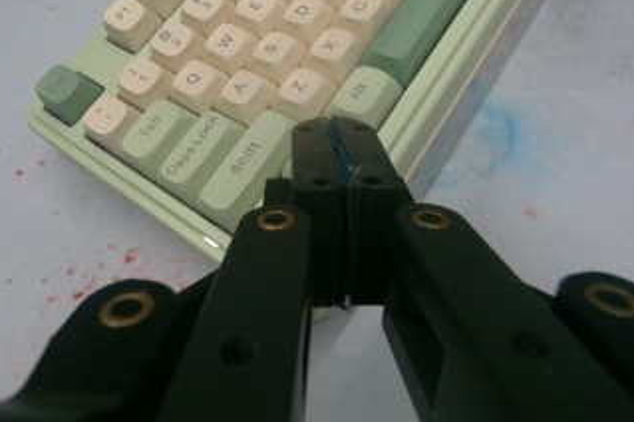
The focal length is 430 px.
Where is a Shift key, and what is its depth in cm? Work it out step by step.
Location: (235, 164)
Edges: (211, 217), (289, 119)
Apparent size = sqrt((289 - 211)^2 + (217 - 119)^2) = 125 px
Physical size ≈ 3.9 cm
Depth = focal length * physical size / apparent size = 430 * 3.9 / 125 = 13.4 cm
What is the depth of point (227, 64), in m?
0.157
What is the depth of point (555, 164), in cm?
14.1
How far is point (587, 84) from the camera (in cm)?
14.9
